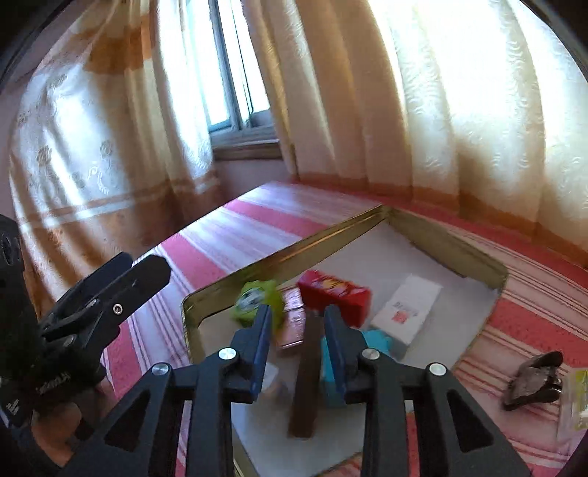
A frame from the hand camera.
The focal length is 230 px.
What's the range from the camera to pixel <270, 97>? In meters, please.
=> ~0.444 m
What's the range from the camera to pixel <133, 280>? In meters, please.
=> ~0.087 m
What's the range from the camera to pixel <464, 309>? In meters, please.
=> ~0.182 m
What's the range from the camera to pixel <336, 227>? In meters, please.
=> ~0.269 m
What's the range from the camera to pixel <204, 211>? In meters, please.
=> ~0.867 m
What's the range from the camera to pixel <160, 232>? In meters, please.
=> ~1.013 m
